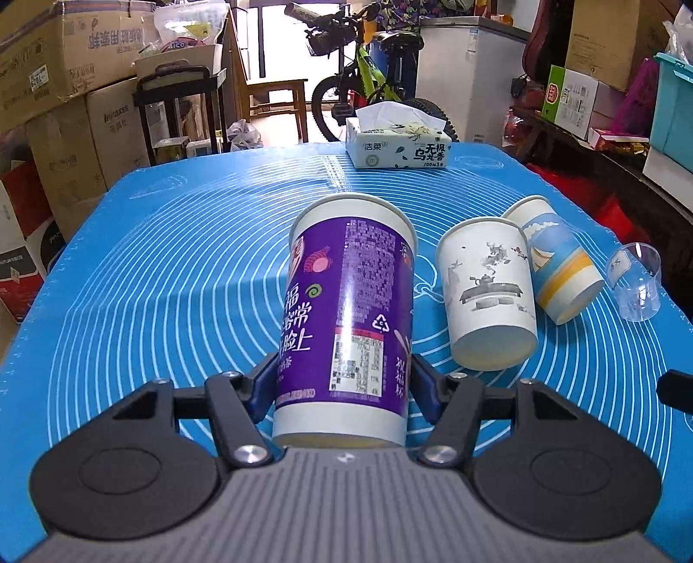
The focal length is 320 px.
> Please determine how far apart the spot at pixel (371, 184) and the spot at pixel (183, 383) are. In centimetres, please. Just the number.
29.2
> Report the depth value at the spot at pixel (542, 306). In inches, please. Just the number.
7.9
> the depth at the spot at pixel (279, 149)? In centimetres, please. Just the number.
46.1
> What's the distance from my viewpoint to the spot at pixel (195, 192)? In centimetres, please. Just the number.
35.4
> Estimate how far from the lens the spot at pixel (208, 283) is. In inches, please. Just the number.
9.1
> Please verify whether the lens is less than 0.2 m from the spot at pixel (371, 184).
no
